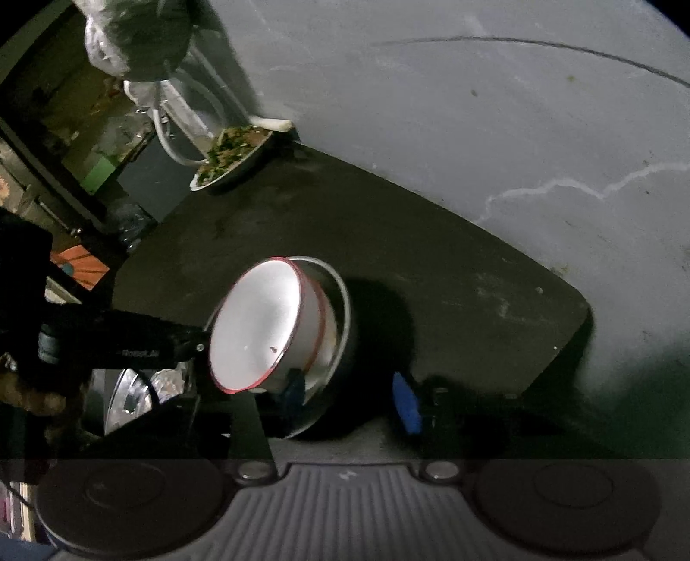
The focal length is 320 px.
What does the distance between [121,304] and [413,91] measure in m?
0.581

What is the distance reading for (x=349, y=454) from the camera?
17.7 centimetres

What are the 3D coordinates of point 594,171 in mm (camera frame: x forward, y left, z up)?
(105, -110, 57)

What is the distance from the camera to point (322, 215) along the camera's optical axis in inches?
12.75

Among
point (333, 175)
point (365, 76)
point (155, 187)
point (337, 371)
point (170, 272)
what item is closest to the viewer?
point (337, 371)

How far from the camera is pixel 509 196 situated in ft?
0.581

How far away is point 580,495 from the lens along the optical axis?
0.039 metres

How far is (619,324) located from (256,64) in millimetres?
488

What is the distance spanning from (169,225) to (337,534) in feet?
2.179

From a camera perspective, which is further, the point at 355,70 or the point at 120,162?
the point at 120,162

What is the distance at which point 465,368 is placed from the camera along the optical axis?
6.93 inches

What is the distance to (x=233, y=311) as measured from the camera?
186 millimetres

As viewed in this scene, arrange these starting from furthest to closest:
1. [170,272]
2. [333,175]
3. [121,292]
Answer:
[121,292]
[170,272]
[333,175]

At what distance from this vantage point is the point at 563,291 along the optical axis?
169mm

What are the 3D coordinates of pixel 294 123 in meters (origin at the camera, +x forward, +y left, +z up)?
(0.429, 0.085, 0.264)

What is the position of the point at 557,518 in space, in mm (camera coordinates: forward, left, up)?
(36, -35, -37)

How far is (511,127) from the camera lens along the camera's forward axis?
5.22 inches

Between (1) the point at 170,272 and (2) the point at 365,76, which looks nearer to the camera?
(2) the point at 365,76

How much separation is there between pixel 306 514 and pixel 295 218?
1.085 ft

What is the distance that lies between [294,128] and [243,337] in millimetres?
397

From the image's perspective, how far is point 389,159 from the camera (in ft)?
0.922

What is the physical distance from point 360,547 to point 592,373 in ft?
0.870

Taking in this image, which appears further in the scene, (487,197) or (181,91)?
(181,91)
